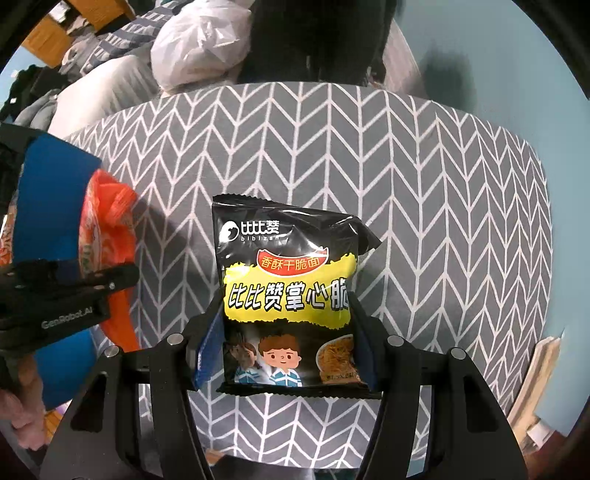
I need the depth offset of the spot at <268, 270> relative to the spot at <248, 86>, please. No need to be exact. -18 centimeters
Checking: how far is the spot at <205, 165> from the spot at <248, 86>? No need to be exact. 14 centimeters
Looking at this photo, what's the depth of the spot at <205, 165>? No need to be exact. 27 centimeters
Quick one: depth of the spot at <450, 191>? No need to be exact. 24 centimeters
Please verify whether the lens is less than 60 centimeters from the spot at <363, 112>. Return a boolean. True
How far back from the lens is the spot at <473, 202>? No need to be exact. 23 centimeters
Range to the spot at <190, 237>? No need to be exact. 27 centimeters
